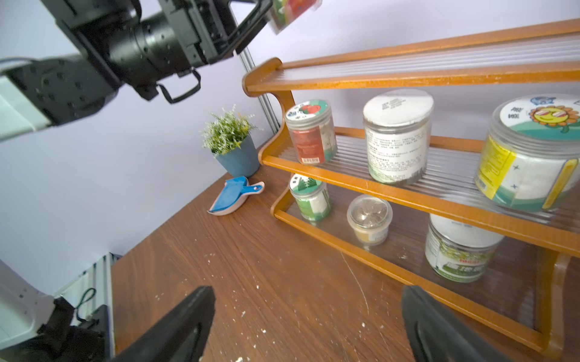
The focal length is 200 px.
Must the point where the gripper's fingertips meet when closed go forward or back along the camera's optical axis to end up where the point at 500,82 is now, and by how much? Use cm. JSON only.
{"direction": "forward", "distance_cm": 6.9}

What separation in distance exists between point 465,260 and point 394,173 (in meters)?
0.142

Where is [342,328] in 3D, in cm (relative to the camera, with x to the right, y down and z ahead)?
(7.5, 22.6, 33.3)

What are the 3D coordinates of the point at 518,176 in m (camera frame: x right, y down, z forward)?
(0.210, -0.005, 0.192)

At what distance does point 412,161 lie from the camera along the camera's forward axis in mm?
266

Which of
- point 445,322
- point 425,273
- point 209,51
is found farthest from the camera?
point 425,273

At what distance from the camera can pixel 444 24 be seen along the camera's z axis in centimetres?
31.5

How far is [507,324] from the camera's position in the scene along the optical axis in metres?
0.261

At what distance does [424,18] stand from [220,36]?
323 mm

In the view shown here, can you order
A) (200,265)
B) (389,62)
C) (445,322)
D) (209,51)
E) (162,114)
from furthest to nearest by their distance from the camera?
(162,114) → (200,265) → (389,62) → (209,51) → (445,322)

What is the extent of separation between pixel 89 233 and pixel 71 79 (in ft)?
1.987

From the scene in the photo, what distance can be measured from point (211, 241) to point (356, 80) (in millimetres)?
527

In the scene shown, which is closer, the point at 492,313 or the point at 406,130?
the point at 406,130

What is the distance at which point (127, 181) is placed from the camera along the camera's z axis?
63.6 cm

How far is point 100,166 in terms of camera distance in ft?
1.919

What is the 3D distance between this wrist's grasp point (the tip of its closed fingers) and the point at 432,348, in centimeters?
5.3

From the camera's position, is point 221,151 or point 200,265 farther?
point 221,151

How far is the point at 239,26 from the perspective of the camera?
22.0cm

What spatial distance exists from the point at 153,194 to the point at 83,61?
563 mm

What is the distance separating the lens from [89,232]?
24.23 inches

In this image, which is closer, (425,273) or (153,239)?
(425,273)

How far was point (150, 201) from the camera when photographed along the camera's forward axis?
27.34 inches

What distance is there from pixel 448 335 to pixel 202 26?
0.932ft

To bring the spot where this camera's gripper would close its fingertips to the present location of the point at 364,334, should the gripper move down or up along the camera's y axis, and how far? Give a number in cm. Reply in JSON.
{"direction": "down", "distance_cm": 17.4}

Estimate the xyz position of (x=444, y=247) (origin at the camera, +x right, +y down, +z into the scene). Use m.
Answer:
(0.201, 0.084, 0.277)

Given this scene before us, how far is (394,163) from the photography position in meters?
0.271

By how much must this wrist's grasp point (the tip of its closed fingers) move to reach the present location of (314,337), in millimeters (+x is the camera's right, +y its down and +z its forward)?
(29, 192, 243)
